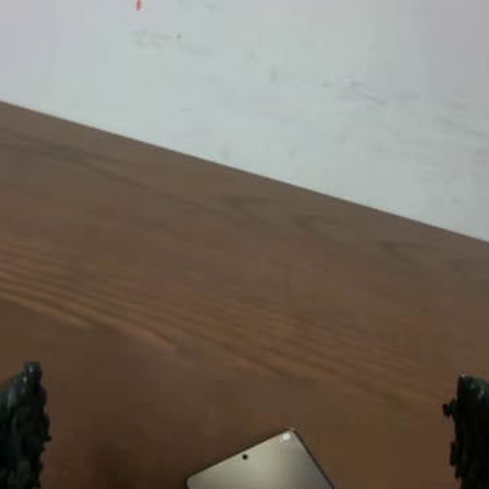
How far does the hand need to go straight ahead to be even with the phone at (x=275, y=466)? 0.099 metres
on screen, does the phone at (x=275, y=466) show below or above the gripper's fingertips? below
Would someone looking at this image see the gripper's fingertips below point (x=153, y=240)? yes
